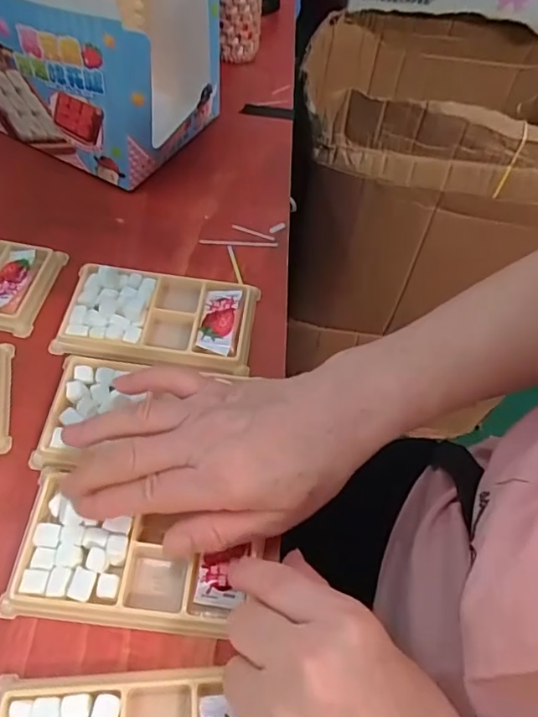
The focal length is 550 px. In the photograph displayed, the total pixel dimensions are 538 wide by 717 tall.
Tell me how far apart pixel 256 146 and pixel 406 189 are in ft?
0.681

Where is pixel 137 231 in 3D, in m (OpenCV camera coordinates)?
(-0.109, -0.106, 0.447)

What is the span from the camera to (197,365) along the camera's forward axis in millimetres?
374

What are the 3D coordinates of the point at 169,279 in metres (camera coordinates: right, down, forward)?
(-0.076, -0.060, 0.412)

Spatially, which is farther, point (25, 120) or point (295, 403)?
point (25, 120)

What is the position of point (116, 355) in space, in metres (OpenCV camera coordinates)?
(-0.106, -0.002, 0.374)

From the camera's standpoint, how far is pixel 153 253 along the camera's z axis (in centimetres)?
43.5

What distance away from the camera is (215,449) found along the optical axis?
28.4 centimetres

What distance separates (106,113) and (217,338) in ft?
0.672

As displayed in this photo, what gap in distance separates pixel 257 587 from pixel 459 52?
88.5cm

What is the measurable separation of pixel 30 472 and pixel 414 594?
242 millimetres

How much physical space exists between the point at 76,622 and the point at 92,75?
0.370 m

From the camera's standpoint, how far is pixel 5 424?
1.130ft

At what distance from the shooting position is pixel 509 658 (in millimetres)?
226

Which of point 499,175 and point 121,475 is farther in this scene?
point 499,175

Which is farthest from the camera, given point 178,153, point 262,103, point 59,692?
point 262,103

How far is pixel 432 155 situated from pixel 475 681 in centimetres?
52.4

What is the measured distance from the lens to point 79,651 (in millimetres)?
285

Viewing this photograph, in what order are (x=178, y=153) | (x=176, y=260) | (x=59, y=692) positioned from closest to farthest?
(x=59, y=692) < (x=176, y=260) < (x=178, y=153)

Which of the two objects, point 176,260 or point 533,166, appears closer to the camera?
point 176,260

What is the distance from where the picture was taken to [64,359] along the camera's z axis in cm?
37.5

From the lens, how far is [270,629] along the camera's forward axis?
0.798 ft

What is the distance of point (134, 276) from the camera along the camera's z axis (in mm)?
404
